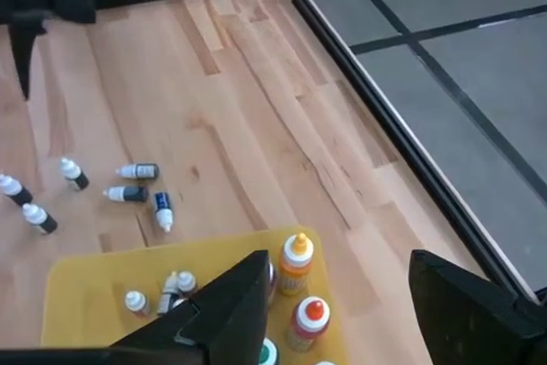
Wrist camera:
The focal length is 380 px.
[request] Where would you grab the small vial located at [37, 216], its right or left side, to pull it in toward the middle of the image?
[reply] right
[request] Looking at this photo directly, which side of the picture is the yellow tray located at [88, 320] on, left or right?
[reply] left
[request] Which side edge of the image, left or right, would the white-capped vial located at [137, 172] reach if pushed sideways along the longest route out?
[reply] right
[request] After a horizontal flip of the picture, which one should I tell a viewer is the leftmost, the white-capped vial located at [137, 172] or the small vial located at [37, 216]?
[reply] the white-capped vial
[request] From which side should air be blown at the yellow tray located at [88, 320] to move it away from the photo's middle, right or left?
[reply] right
